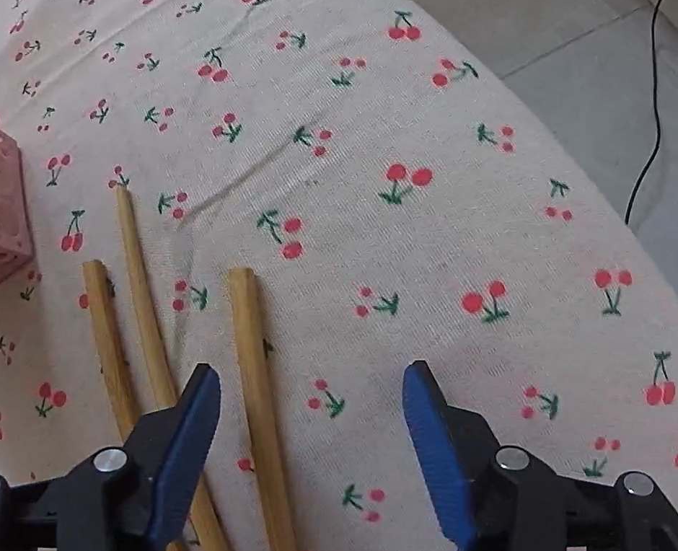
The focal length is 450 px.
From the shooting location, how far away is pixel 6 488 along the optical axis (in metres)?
0.060

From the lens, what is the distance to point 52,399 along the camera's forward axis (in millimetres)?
140

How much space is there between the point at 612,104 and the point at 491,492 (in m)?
0.485

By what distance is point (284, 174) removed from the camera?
144mm

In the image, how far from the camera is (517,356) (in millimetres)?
123

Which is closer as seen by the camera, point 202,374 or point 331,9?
point 202,374

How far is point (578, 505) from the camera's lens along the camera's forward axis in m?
0.069

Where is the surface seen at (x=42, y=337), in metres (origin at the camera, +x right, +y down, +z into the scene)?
(-0.116, 0.025, 0.146)

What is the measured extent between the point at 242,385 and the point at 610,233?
12.6cm

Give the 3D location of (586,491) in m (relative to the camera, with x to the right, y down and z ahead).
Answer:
(0.051, 0.044, 0.073)

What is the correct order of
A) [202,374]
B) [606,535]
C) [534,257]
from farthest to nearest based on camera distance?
1. [534,257]
2. [202,374]
3. [606,535]

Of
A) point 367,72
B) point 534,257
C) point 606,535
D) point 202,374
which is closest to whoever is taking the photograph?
point 606,535

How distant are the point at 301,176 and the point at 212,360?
0.066m

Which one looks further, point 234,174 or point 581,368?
point 234,174

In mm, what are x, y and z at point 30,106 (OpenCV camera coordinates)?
(-153, -84, 171)

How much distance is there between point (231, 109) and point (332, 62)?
0.134 ft

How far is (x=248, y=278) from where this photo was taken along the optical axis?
5.28 inches

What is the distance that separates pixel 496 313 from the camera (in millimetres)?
126

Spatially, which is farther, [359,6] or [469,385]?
[359,6]

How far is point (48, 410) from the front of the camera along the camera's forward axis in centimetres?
13.9

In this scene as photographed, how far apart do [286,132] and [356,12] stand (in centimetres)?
6.1

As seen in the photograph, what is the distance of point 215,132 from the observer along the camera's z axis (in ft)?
0.495

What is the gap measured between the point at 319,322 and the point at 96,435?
9.2 centimetres
